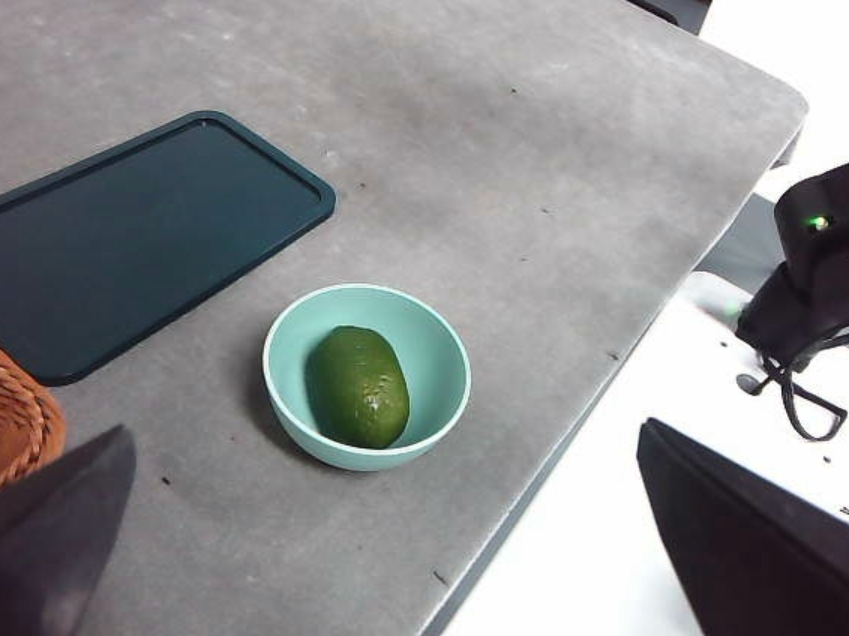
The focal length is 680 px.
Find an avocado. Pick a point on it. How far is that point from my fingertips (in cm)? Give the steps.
Where the fingertips would meet: pixel (395, 440), depth ≈ 12.3 cm
Avocado: pixel (357, 386), depth ≈ 38.9 cm
Forward = object depth − fingertip depth = 38.9 − 12.3 = 26.6 cm
Right of the fingertips ≈ -1.9 cm
Down from the fingertips ≈ 3.3 cm
Distance = √(forward² + right² + down²) = √(26.6² + (-1.9)² + 3.3²) = 26.9 cm
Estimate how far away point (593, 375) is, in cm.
48.8
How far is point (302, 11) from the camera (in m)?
0.78
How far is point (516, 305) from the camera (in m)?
0.52
